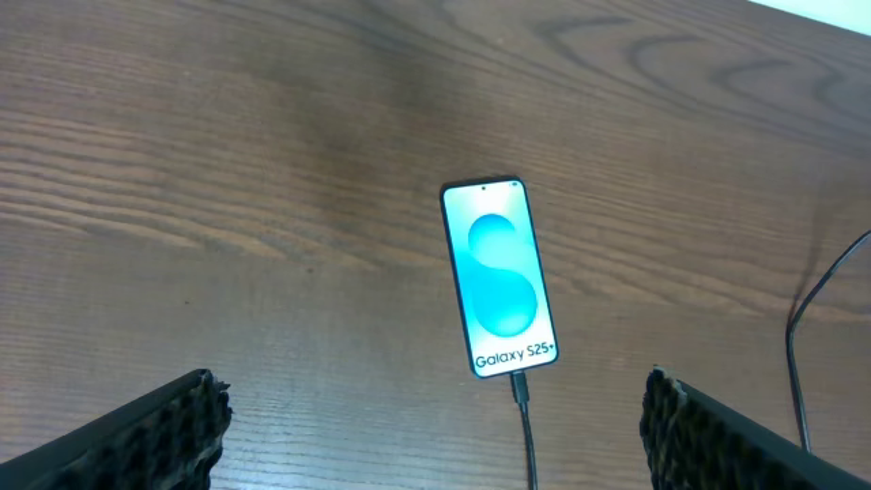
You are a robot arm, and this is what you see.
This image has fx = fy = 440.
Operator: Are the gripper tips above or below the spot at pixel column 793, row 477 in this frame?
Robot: Above
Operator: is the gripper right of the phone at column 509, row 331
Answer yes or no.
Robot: No
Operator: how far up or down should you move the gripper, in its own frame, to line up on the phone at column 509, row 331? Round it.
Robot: Down by 6 inches
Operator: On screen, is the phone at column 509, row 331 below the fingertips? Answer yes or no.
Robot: No
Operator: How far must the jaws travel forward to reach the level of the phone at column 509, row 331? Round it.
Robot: 9 inches
